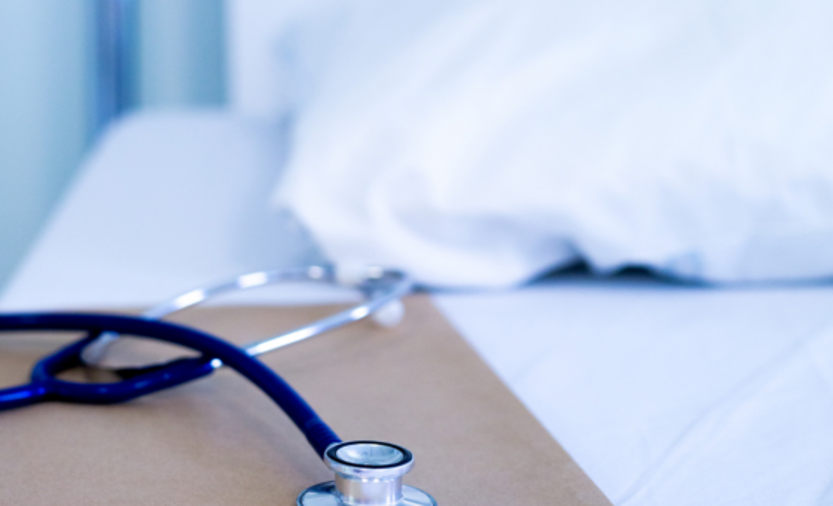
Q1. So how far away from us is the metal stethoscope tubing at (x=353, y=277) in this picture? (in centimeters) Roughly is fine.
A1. 57 cm

